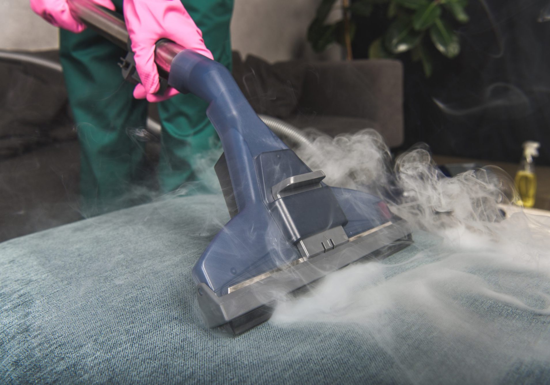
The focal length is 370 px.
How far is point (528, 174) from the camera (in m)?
1.427
